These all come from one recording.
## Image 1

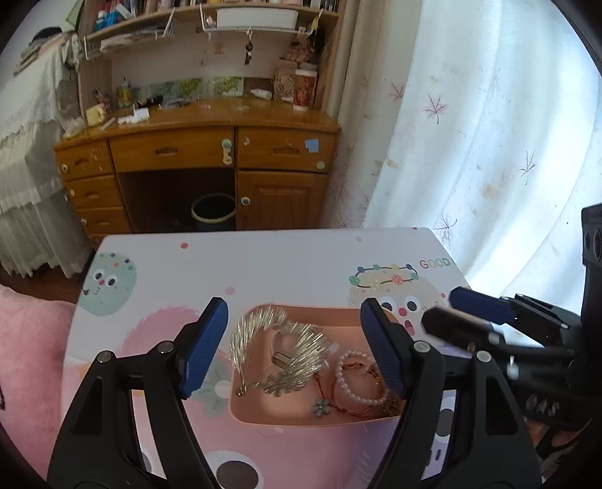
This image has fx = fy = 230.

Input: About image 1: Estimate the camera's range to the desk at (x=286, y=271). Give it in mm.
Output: 331
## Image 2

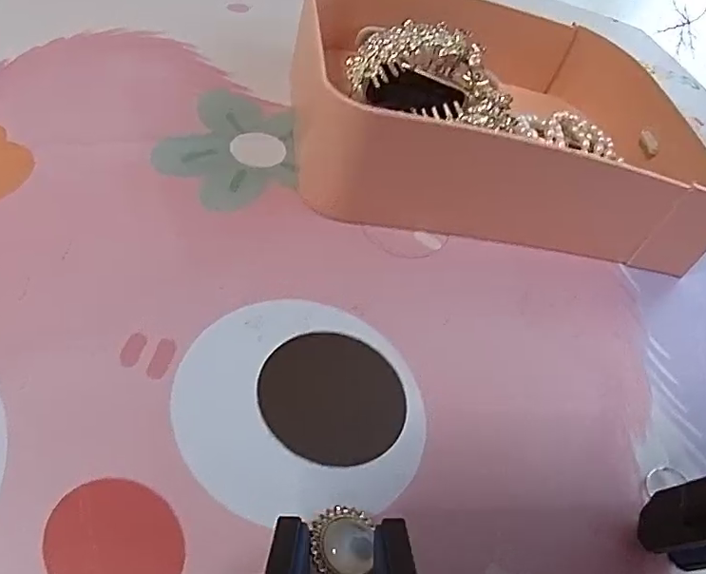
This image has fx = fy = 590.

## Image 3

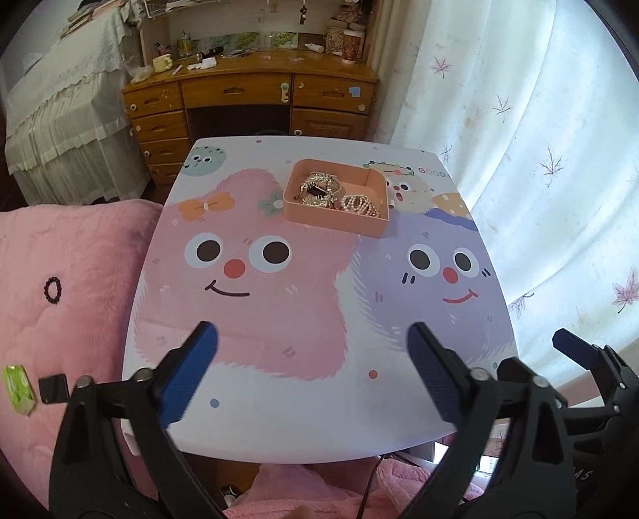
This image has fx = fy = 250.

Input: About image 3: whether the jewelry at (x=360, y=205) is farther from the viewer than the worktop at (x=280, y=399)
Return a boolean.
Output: true
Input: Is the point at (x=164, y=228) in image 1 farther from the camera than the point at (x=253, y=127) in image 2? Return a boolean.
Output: true
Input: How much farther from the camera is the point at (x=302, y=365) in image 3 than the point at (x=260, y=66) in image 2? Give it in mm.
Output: 42
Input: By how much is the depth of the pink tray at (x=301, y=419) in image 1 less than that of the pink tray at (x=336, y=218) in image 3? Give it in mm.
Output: 216
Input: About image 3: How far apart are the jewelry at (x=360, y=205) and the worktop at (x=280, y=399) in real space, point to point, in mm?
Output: 350
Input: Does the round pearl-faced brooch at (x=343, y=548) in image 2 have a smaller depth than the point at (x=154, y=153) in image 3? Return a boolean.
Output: true
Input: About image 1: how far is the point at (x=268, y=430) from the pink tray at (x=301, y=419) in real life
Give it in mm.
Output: 36
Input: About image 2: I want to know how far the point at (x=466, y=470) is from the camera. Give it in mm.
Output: 152
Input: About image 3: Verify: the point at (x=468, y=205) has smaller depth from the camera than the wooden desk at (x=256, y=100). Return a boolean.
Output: true
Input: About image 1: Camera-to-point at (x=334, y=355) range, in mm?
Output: 242
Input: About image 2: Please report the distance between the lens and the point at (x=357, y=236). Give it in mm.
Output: 198
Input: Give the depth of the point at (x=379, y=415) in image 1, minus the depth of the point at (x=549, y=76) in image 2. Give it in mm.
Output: -116
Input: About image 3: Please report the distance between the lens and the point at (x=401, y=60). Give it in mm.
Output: 601
